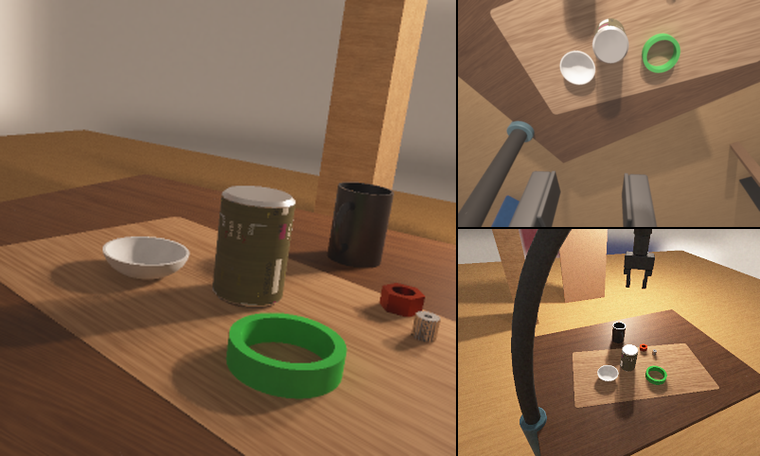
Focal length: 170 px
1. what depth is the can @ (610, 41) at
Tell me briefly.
Maybe 33.6 centimeters.
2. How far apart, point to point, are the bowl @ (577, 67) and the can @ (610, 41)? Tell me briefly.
approx 17.0 centimeters
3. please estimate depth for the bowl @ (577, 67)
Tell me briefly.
47.8 centimeters or so.
